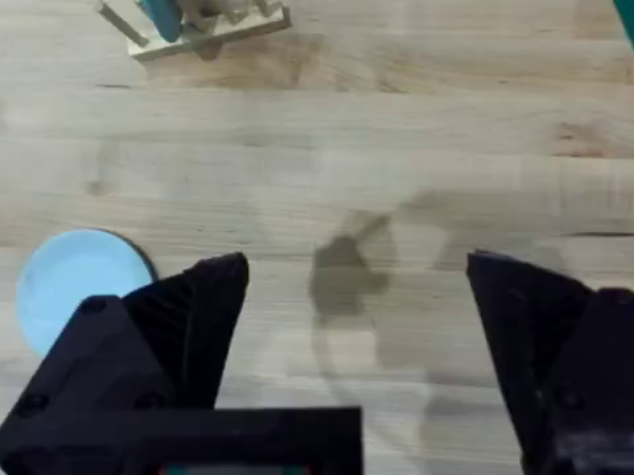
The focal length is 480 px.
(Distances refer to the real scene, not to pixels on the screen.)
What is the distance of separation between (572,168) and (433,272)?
132 millimetres

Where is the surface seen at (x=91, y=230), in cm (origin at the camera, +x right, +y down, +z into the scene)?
(-18.1, -0.6, 40.5)

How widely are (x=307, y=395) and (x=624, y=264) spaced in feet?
0.861

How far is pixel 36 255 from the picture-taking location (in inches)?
16.26

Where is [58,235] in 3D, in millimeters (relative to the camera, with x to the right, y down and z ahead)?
(-209, -2, 409)

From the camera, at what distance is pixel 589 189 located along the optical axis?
35.2 centimetres

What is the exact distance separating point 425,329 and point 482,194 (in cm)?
11.3

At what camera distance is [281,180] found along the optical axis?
386mm

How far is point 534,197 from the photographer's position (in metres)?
0.358

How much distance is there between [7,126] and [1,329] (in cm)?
16.9

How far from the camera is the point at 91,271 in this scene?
1.331 feet

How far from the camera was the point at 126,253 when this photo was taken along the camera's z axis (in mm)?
400

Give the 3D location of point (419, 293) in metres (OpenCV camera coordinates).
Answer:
(0.079, 0.044, 0.370)

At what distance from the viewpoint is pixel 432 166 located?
369mm

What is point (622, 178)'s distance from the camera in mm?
348

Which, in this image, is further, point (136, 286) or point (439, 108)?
point (136, 286)

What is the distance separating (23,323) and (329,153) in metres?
0.288

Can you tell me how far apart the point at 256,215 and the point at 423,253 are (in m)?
0.135

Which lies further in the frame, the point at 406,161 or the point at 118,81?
the point at 118,81

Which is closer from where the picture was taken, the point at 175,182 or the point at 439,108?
the point at 439,108

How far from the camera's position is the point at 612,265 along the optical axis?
349mm
